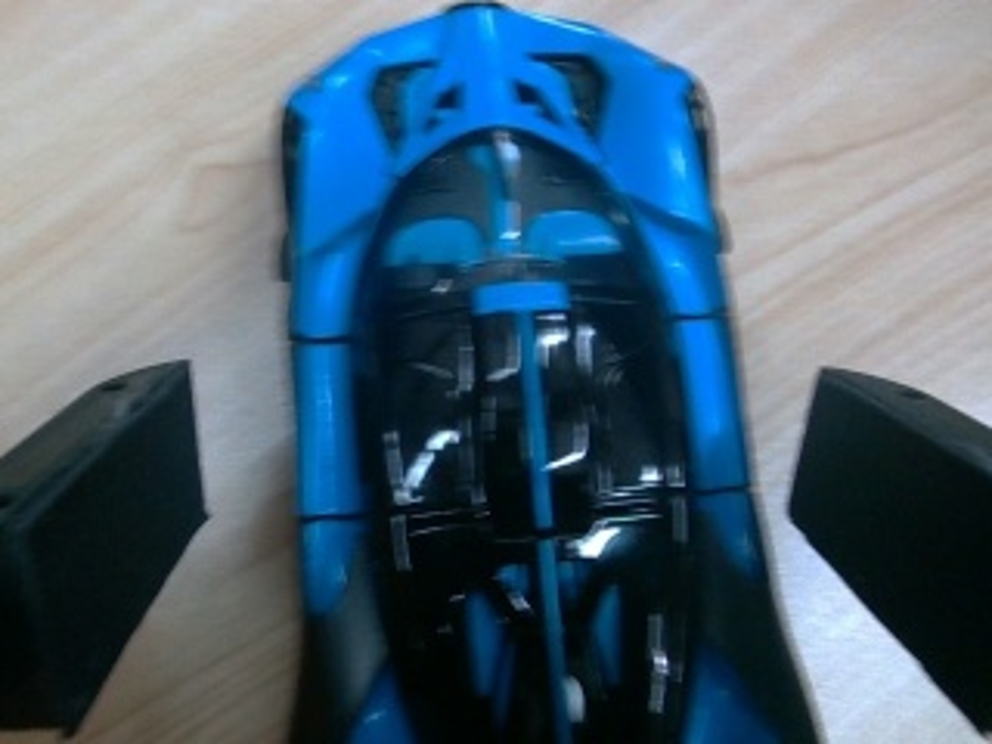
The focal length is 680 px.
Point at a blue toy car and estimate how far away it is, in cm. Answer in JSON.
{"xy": [540, 609], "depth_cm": 7.5}
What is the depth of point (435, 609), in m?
0.076
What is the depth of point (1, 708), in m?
0.063
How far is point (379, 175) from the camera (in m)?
0.102
